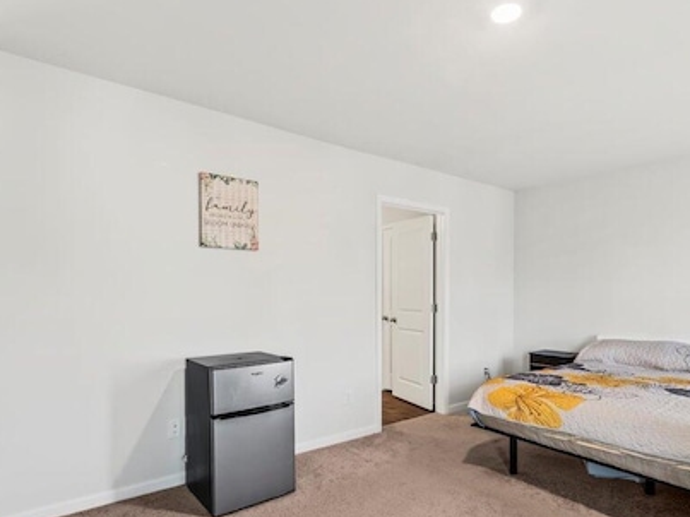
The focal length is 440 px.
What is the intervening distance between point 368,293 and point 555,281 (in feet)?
7.35

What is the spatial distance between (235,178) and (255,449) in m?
1.83

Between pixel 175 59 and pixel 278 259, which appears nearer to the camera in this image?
pixel 175 59

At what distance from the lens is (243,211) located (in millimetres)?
3303

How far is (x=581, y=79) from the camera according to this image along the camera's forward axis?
2526mm

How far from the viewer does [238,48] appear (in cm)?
246

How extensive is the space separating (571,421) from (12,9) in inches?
136

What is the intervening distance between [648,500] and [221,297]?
3.05m

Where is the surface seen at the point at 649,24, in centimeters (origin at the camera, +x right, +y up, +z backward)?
(142, 108, -200)

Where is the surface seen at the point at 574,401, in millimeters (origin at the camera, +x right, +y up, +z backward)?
(1406, -875, -2462)

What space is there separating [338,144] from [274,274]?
123 centimetres

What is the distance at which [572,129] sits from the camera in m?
3.26

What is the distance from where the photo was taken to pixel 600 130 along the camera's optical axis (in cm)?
326

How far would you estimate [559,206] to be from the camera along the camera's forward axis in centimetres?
470

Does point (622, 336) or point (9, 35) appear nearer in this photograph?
point (9, 35)

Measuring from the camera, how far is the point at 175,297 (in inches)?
118

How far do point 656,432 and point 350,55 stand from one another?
8.33 ft

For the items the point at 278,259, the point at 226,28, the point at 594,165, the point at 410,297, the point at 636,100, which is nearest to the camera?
the point at 226,28

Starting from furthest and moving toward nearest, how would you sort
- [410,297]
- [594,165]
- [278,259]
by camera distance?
1. [410,297]
2. [594,165]
3. [278,259]

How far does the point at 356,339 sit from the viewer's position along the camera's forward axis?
380cm

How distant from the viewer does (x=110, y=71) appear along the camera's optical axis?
9.16ft

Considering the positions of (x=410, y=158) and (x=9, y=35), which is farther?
(x=410, y=158)

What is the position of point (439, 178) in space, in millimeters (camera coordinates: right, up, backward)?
(984, 790, -4488)
